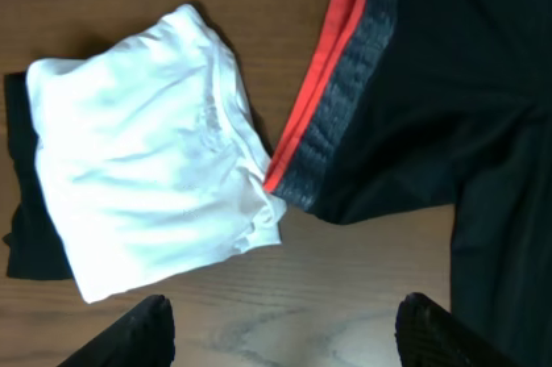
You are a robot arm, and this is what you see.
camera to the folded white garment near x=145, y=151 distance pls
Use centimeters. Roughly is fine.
37
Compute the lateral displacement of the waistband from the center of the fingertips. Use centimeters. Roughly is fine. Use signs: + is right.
5
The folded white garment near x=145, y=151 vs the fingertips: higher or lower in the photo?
higher
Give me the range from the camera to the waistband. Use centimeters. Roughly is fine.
43
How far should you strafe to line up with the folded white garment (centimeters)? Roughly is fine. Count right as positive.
-12
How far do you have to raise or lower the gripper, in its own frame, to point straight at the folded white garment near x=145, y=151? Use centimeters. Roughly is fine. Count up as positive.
-8
